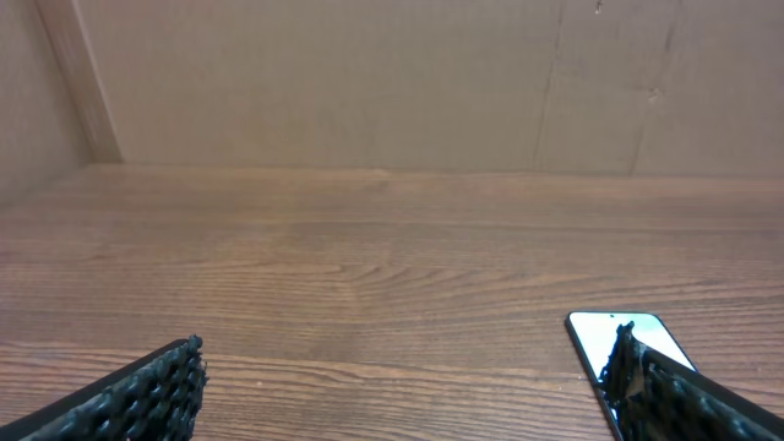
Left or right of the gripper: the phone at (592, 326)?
right
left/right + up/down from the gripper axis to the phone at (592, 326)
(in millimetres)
right by 162, down by 146
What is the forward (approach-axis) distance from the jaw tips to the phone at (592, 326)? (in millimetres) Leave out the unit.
181
